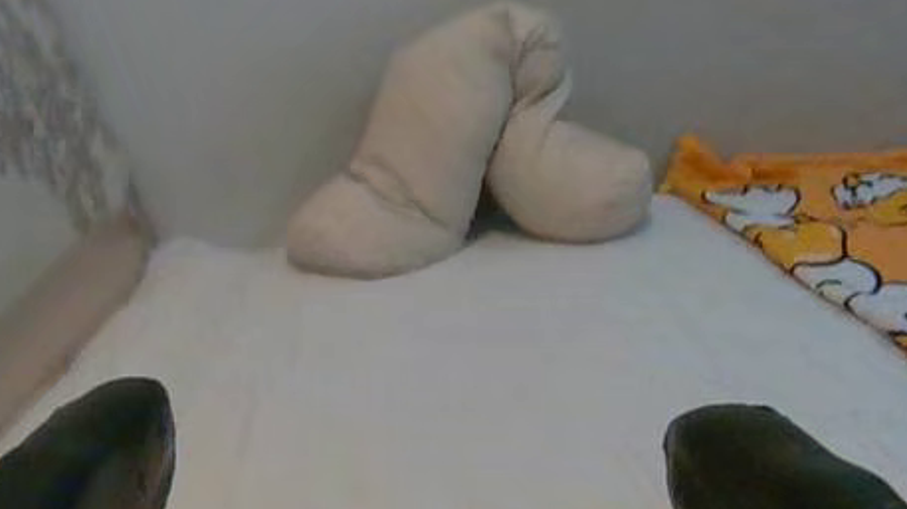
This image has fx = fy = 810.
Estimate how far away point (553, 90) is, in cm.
101.5
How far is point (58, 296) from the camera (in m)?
0.994
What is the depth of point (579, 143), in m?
1.000
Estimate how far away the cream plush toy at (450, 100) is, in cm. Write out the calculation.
True span ≈ 25.1 cm
Opposite edges: (438, 28), (471, 223)
Span in pixels = √((471 - 438)² + (223 - 28)²) = 198 px
Depth = focal length × true span / span in pixels = 810 × 25.1 / 198 = 102.7 cm
